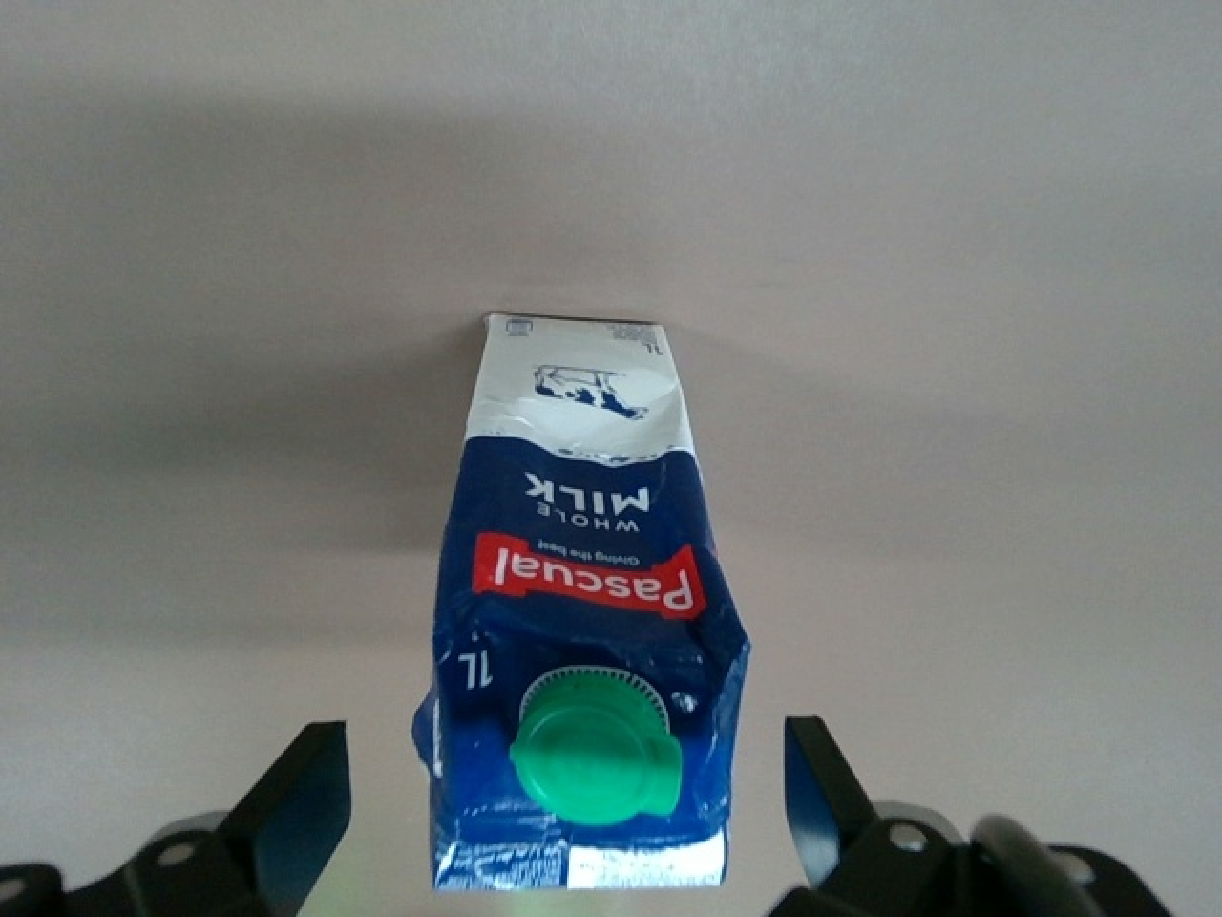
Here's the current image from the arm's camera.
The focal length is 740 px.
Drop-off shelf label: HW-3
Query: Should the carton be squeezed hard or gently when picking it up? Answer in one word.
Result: Gently
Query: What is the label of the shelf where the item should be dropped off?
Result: HW-3
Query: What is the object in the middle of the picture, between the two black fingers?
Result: A milk carton
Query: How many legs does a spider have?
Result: A spider has eight legs.
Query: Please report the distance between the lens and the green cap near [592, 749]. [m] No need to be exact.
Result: 0.14
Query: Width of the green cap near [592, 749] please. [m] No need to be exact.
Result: 0.03
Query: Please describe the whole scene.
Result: A blue and white carton of Pascual whole milk with a green screw cap stands on a plain, pale grey surface, seen from above. Its label appears upside down from this view. Two black gripper fingers reach in from the bottom corners, one on either side of the carton.
